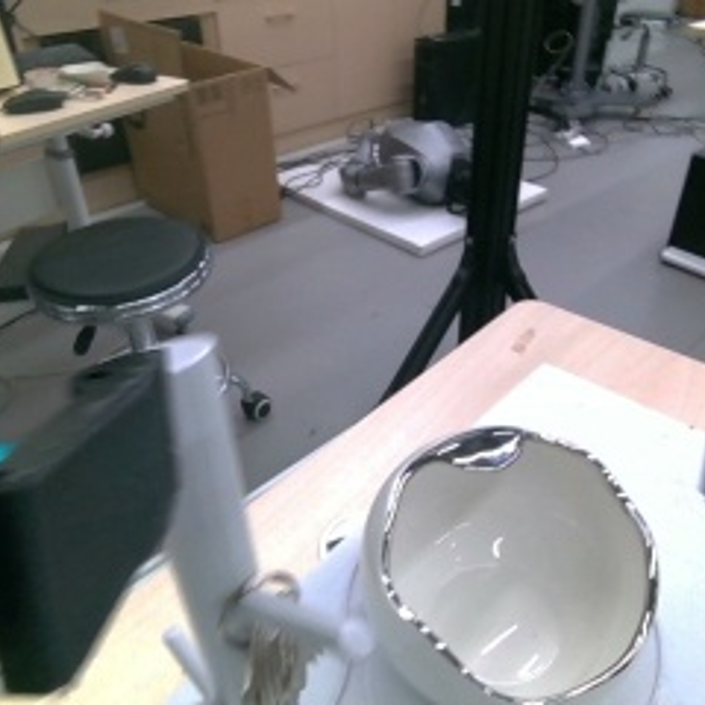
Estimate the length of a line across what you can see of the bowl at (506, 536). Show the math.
Real size ≈ 13.2 cm
Edge pixels: (362, 565), (656, 565)
Size in pixels = 656 - 362 = 294 px
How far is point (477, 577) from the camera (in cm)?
33.8
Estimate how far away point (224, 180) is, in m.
2.088
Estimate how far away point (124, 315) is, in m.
1.040
